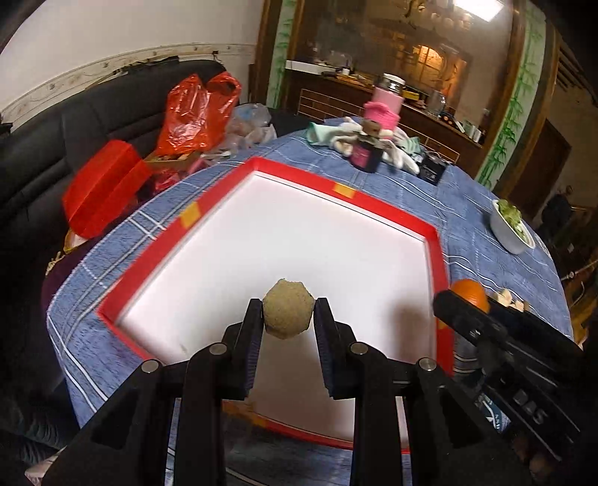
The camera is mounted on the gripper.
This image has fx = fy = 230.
<question>distance between the blue checked tablecloth @ 429,187 and the red-rimmed tray @ 284,166? No need to be exact.</question>
<answer>295 millimetres.</answer>
<question>How much distance separates the camera from the red-rimmed tray @ 284,166? No need to be exact.</question>
<answer>288 millimetres.</answer>
<question>need distance the spot at pixel 404,150 to the tan round fruit @ 287,310
No need to be exact.</question>
<answer>552 millimetres.</answer>
<question>Tell me if the blue checked tablecloth @ 429,187 is farther away than the spot at pixel 385,231. Write 1 for yes and 0 for no.</question>
<answer>1</answer>
<question>Which is more close to camera, the tan round fruit @ 287,310 or the spot at pixel 145,186?</question>
<answer>The tan round fruit @ 287,310.</answer>
